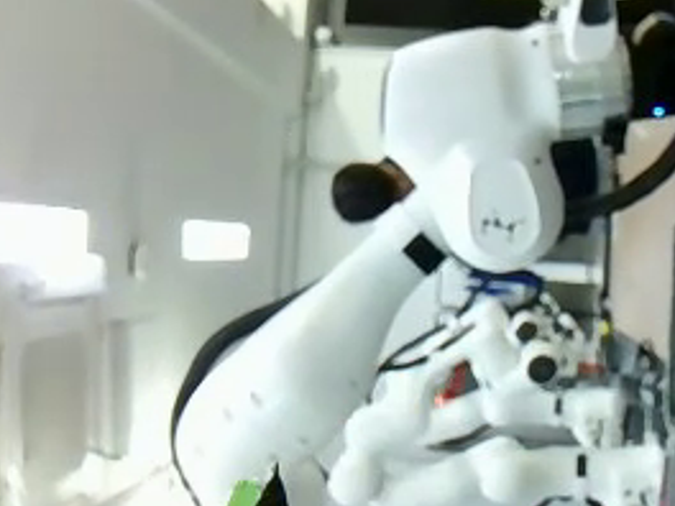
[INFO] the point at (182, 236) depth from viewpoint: 14.2 feet.
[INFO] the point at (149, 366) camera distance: 13.0 feet.
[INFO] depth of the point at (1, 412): 8.9 feet.
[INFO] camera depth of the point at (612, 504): 6.3 feet.
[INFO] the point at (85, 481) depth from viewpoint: 10.9 feet.
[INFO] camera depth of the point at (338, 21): 21.1 feet.
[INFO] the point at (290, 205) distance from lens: 20.9 feet.
